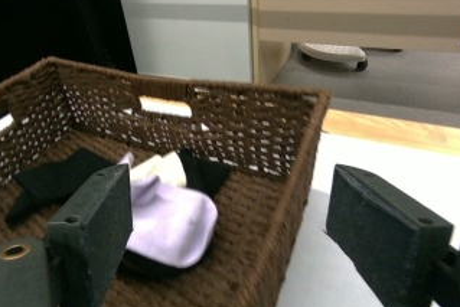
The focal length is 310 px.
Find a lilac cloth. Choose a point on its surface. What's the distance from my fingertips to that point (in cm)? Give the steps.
Where the fingertips would meet: pixel (227, 182), depth ≈ 11.2 cm
Lilac cloth: pixel (175, 211), depth ≈ 28.9 cm
Forward = object depth - fingertip depth = 28.9 - 11.2 = 17.7 cm
Right of the fingertips ≈ -3.4 cm
Down from the fingertips ≈ 3.7 cm
Distance = √(forward² + right² + down²) = √(17.7² + (-3.4)² + 3.7²) = 18.4 cm
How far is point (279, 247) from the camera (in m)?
0.205
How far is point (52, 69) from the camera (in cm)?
44.4
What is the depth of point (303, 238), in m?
0.305
